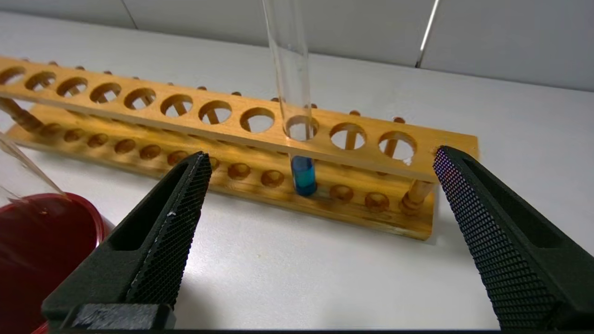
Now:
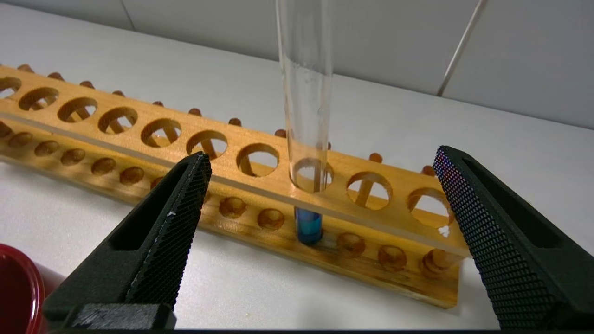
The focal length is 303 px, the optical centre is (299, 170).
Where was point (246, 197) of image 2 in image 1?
[250, 162]
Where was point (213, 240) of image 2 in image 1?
[224, 200]
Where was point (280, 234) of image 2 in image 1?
[280, 189]
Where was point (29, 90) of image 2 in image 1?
[63, 80]
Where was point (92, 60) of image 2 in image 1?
[101, 58]
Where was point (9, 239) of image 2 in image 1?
hidden
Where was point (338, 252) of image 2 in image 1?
[331, 200]
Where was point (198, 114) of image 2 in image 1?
[205, 89]
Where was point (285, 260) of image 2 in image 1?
[287, 212]
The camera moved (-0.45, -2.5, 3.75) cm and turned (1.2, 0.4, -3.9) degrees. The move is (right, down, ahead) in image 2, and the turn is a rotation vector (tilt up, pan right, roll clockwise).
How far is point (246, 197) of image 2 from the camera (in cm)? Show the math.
Same point in image 1: (250, 162)
Lens distortion: small
Without the rotation = (250, 162) rotated by (-1.2, -0.4, 3.9) degrees = (248, 165)
Shift in y = 165 − 197 = -32 px
Pixels from centre = 165 − 170 = -5 px
Depth = (focal length × move down − pixels from centre × move ahead) / shift = (303 × (-2.5) − (-5) × 3.75) / (-32) = (-757.5 − (-18.75)) / (-32) = -738.75 / (-32) = 23.1 cm
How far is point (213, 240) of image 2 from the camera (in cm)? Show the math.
Same point in image 1: (224, 200)
Lens distortion: small
Without the rotation = (224, 200) rotated by (-1.2, -0.4, 3.9) degrees = (219, 201)
Shift in y = 201 − 240 = -39 px
Pixels from centre = 201 − 170 = 31 px
Depth = (focal length × move down − pixels from centre × move ahead) / shift = (303 × (-2.5) − 31 × 3.75) / (-39) = (-757.5 − 116.25) / (-39) = -873.75 / (-39) = 22.4 cm
